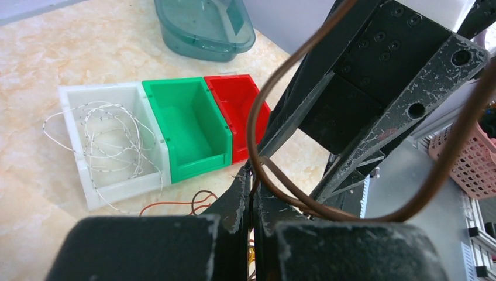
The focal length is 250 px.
Tell me how long the green plastic bin seen at (195, 130) is, end to end.
(a) 32.7 in (b) 69.5 in (c) 15.3 in (d) 7.2 in

(d)

Of the pink basket seen at (472, 172) and the green plastic bin seen at (195, 130), which one is farther from the camera?
(a) the green plastic bin (b) the pink basket

(b)

